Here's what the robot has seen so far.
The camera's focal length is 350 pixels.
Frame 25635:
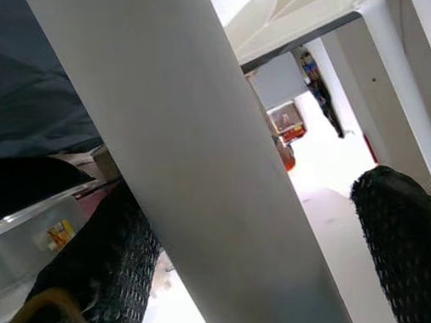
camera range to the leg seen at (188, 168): 70 millimeters.
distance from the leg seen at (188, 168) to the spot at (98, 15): 35 millimeters.
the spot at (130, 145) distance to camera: 73 millimeters.
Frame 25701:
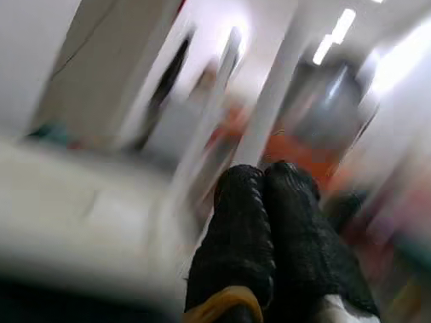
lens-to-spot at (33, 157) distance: 971 millimeters.
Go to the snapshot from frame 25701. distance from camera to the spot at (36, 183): 858 millimeters.
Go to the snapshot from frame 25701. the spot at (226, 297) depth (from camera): 71 millimeters.
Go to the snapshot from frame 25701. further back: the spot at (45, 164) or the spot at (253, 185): The spot at (45, 164).
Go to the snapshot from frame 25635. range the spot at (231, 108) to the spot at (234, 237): 27 millimeters.
